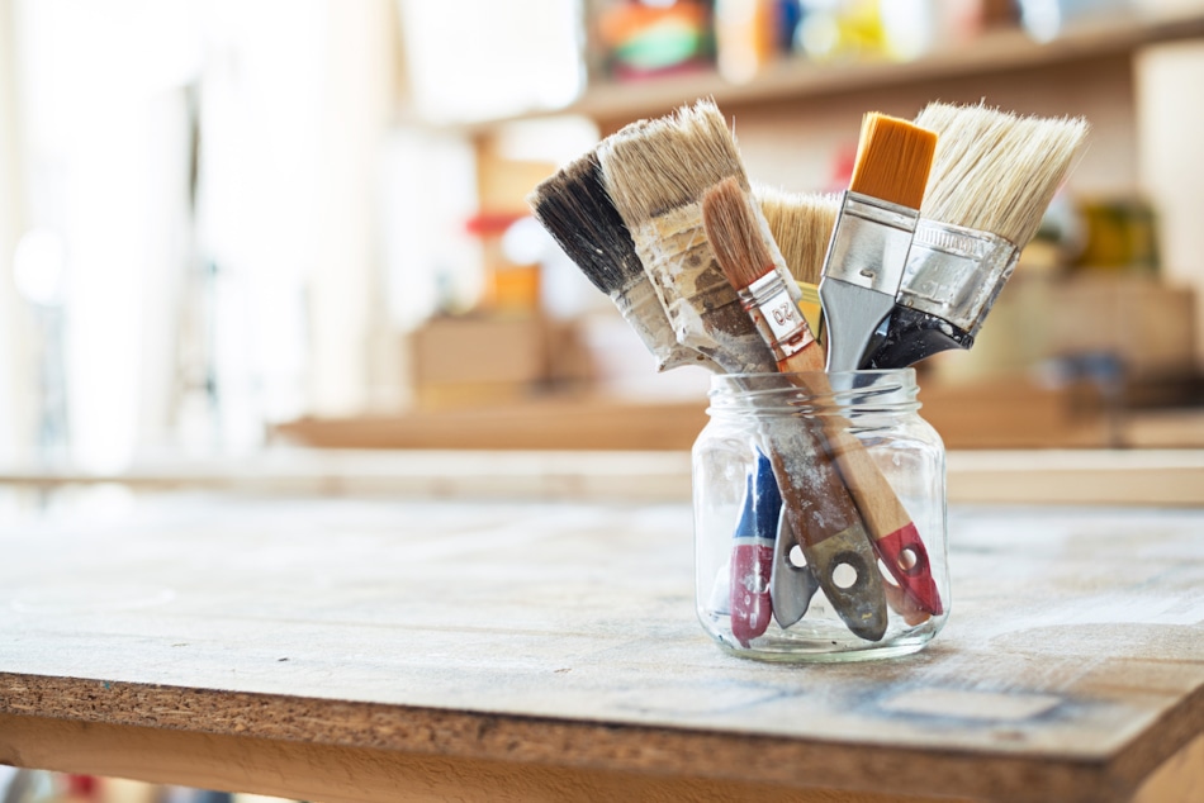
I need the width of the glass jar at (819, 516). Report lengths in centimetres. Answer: 10
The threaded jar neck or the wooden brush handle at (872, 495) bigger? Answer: wooden brush handle
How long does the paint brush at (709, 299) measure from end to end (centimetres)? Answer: 23
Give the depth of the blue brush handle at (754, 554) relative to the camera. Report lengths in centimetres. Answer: 83
